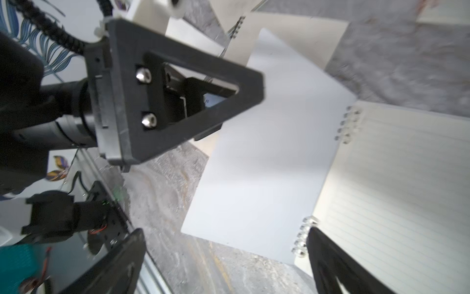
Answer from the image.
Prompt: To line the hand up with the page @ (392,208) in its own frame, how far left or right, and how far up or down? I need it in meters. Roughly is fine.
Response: Shift 0.18 m right and 0.05 m down.

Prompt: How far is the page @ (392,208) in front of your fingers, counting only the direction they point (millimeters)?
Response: 70 mm in the pointing direction.

